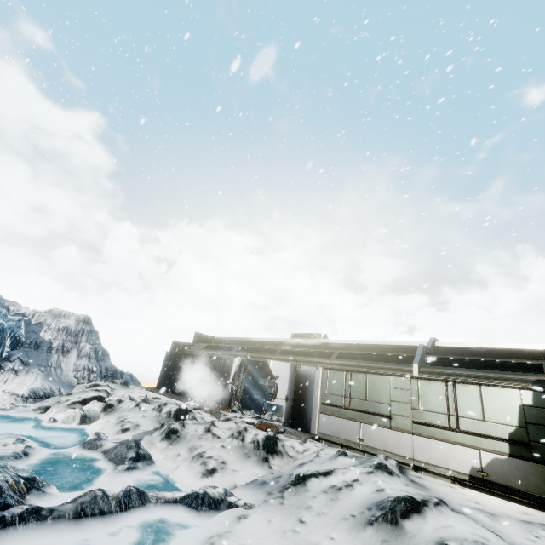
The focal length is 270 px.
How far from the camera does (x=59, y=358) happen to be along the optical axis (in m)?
19.0

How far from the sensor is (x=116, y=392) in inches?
651

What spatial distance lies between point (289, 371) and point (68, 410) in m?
9.93

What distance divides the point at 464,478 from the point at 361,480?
362 centimetres

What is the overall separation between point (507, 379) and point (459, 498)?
12.5 ft

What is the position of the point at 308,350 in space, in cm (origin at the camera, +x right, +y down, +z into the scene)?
(196, 423, 1479)

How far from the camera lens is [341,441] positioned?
410 inches

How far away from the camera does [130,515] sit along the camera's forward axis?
18.2 feet

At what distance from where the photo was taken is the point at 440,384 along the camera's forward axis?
905 cm

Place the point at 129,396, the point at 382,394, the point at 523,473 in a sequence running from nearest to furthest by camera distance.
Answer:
1. the point at 523,473
2. the point at 382,394
3. the point at 129,396

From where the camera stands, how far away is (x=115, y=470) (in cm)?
745

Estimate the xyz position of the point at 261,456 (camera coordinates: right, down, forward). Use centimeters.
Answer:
(-34, 594, 877)

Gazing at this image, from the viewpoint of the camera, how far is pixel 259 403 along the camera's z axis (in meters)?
22.0

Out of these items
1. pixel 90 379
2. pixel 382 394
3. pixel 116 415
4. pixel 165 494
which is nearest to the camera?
pixel 165 494

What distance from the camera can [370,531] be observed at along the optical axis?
5.23m

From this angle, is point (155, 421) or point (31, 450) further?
point (155, 421)

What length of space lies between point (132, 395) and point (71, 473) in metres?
7.73

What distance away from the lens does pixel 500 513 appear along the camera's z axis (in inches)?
250

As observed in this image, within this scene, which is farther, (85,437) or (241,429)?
(85,437)

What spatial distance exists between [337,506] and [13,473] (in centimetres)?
699

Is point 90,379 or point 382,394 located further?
point 90,379

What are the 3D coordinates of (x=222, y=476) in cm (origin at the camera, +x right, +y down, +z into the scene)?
(-141, 578, 772)

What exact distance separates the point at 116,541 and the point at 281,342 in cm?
1325
